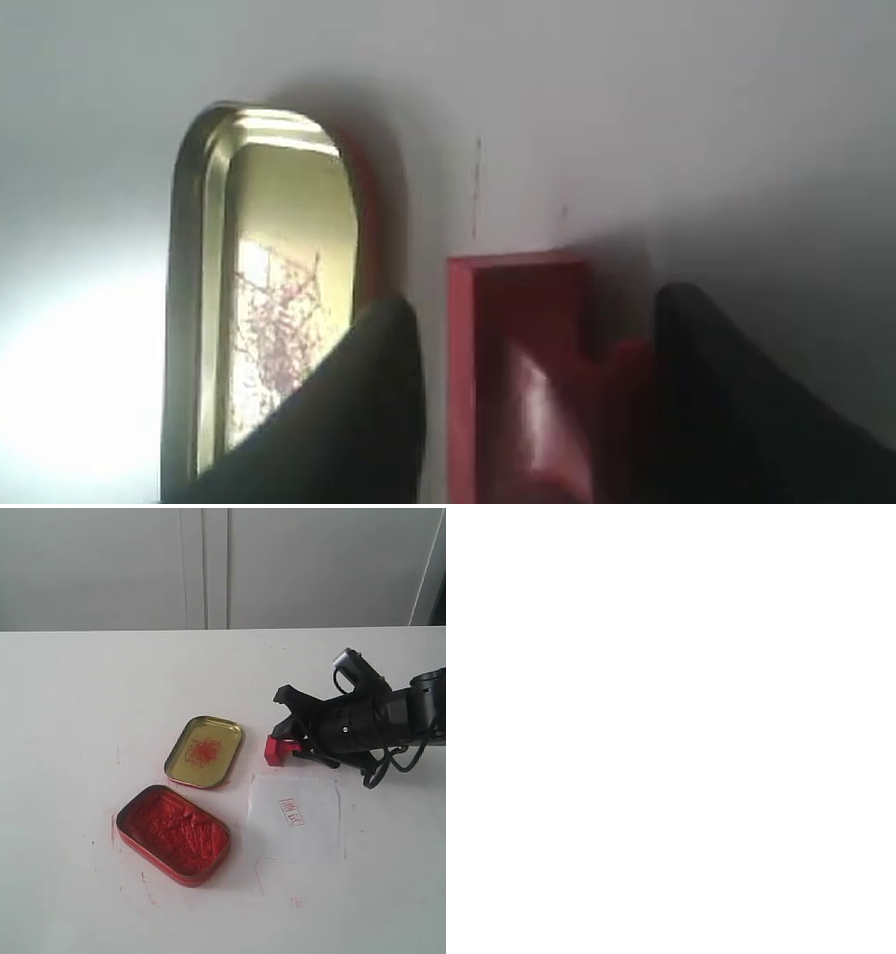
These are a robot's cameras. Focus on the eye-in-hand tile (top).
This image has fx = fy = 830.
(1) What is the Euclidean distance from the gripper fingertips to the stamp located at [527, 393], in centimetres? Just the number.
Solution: 0.4
